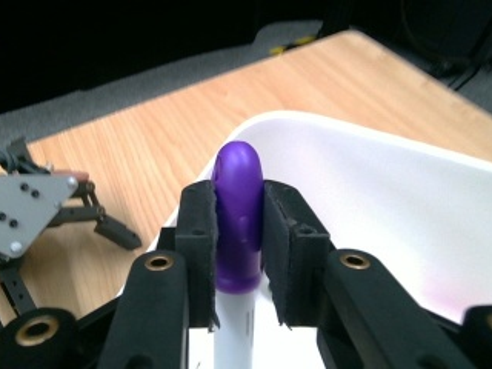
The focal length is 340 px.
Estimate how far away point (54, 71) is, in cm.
133.4
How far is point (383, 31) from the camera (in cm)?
143.7
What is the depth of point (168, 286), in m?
0.06
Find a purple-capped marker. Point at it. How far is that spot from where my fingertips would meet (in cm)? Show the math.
Where the fingertips would meet: at (236, 204), depth ≈ 11.2 cm
Purple-capped marker: at (236, 169), depth ≈ 9.7 cm
Forward = object depth - fingertip depth = 9.7 - 11.2 = -1.5 cm
Right of the fingertips ≈ -0.1 cm
Down from the fingertips ≈ -1.1 cm
Distance = sqrt(forward^2 + right^2 + down^2) = sqrt((-1.5)^2 + (-0.1)^2 + (-1.1)^2) = 1.9 cm
